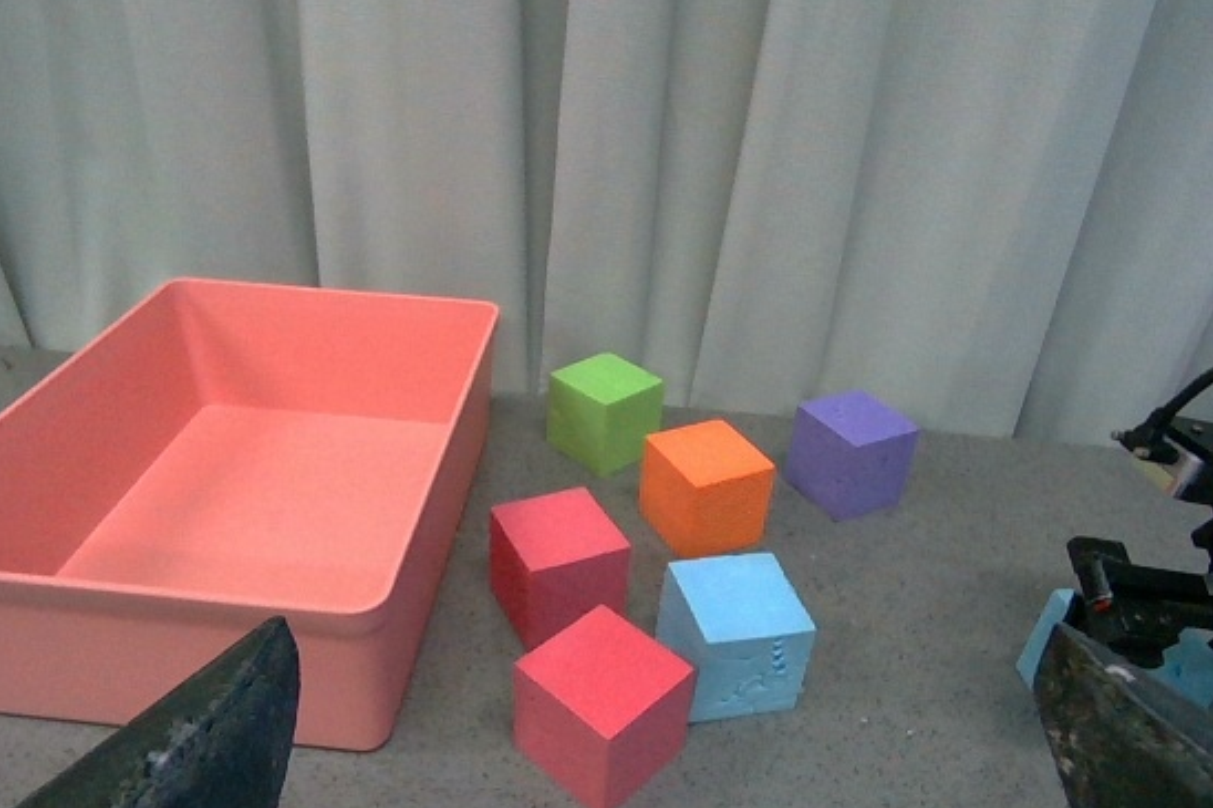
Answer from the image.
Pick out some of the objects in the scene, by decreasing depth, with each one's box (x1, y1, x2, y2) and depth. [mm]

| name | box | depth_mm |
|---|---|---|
| green cube | [547, 354, 664, 476] | 610 |
| purple cube | [784, 390, 919, 520] | 580 |
| orange cube | [640, 421, 777, 558] | 530 |
| red cube | [489, 487, 631, 649] | 464 |

